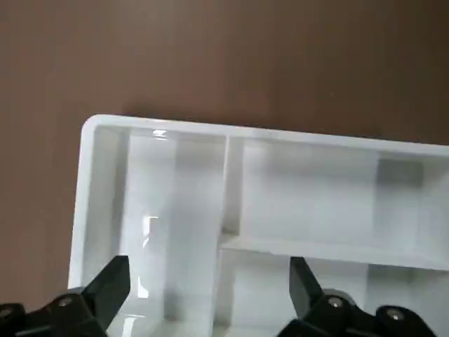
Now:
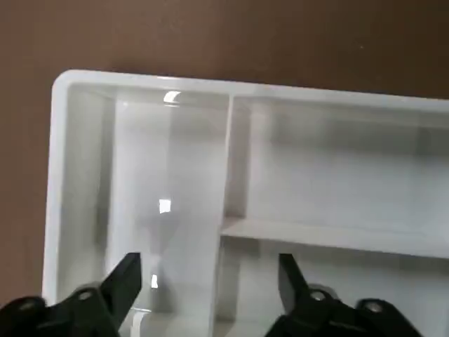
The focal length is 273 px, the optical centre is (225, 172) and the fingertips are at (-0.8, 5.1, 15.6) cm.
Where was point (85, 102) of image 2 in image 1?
[106, 138]
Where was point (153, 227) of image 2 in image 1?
[158, 241]
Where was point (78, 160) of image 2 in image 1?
[99, 186]
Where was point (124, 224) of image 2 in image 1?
[133, 239]
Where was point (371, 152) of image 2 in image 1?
[347, 181]
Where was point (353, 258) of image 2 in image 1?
[332, 268]
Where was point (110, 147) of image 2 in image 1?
[124, 174]
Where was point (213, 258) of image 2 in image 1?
[212, 269]
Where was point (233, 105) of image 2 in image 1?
[229, 143]
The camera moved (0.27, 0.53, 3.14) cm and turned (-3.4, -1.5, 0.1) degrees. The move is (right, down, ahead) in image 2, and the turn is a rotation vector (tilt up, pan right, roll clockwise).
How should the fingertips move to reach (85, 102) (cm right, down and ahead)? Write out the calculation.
Same point in image 1: (106, 138)
Lens distortion: small
With the camera's turn undone = (106, 138) rotated by (3.4, 1.5, -0.1) degrees = (113, 122)
Parallax in x = 113 - 85 = 28 px
Pixels from centre = 113 - 225 = -112 px
Depth = (focal length * move right - pixels from centre * move ahead) / parallax = (273 * 0.27 - (-112) * 3.14) / 28 = (73.71 - (-351.68)) / 28 = 425.39 / 28 = 15.2 cm
Right of the camera = (x - centre x) * depth / focal length = (85 - 225) * 15.2 / 273 = -7.8 cm
Down from the camera = (y - centre y) * depth / focal length = (102 - 172) * 15.2 / 273 = -3.9 cm
From the fingertips = (right, down, depth) - fingertips = (-7.8, -3.9, 15.2) - (-0.8, 5.1, 15.6) = (-7.0, -9.0, -0.4) cm
Between the fingers? no
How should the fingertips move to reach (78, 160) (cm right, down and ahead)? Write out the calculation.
Same point in image 1: (99, 186)
Lens distortion: small
With the camera's turn undone = (99, 186) rotated by (3.4, 1.5, -0.1) degrees = (108, 170)
Parallax in x = 108 - 78 = 30 px
Pixels from centre = 108 - 225 = -117 px
Depth = (focal length * move right - pixels from centre * move ahead) / parallax = (273 * 0.27 - (-117) * 3.14) / 30 = (73.71 - (-367.38)) / 30 = 441.09 / 30 = 14.7 cm
Right of the camera = (x - centre x) * depth / focal length = (78 - 225) * 14.7 / 273 = -7.9 cm
Down from the camera = (y - centre y) * depth / focal length = (160 - 172) * 14.7 / 273 = -0.6 cm
From the fingertips = (right, down, depth) - fingertips = (-7.9, -0.6, 14.7) - (-0.8, 5.1, 15.6) = (-7.1, -5.7, -0.9) cm
Between the fingers? no
